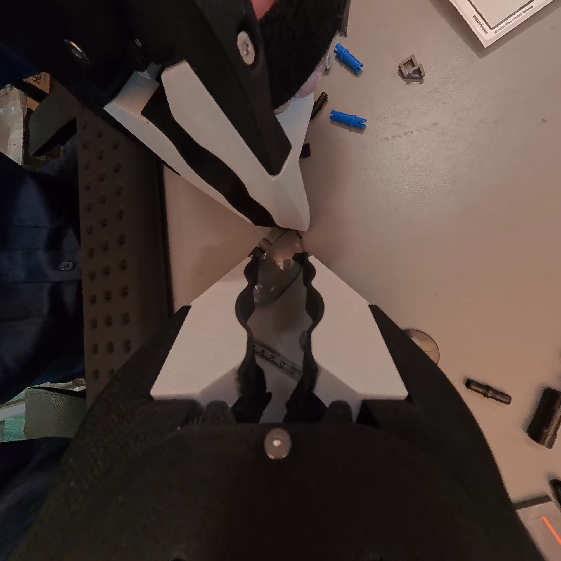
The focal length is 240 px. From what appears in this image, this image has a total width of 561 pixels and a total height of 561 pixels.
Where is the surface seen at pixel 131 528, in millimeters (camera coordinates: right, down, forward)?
(-25, 41, 39)

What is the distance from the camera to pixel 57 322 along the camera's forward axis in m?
0.296

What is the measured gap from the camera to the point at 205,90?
64 mm

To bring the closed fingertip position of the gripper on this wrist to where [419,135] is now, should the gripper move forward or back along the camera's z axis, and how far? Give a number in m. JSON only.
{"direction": "back", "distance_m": 0.018}

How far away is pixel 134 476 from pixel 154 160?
23.3 centimetres

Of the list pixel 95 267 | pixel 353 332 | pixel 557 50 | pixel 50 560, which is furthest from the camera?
pixel 95 267

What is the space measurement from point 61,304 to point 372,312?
37.4 cm

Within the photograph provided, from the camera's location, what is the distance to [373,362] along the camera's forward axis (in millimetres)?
71

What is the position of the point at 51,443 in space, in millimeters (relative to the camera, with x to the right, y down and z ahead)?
(-236, 169, 243)

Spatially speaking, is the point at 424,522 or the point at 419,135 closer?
the point at 424,522

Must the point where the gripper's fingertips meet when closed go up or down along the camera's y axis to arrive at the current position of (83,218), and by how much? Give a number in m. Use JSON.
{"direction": "up", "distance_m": 0.044}

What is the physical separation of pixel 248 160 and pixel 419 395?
92 millimetres

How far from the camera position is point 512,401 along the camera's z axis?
111 mm

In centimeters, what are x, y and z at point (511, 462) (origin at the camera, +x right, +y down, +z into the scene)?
(10.8, 8.5, 11.0)

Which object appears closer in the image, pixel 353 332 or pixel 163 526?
pixel 163 526

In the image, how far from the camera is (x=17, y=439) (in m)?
1.553

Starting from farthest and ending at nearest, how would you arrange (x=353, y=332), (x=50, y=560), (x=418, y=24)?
(x=418, y=24), (x=353, y=332), (x=50, y=560)

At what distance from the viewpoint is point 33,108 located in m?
1.461

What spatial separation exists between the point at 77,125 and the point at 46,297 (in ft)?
0.653

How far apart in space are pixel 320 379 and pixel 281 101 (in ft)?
0.306

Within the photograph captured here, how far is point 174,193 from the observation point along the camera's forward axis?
20.7 cm

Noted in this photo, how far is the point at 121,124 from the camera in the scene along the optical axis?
0.103 meters

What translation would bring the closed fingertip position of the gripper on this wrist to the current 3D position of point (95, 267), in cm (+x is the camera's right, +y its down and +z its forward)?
(-16.6, 0.3, 5.9)

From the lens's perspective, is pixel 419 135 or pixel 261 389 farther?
pixel 261 389

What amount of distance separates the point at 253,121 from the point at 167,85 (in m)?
0.028

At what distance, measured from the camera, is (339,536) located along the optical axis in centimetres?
3.8

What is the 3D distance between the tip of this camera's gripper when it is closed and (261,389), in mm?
92
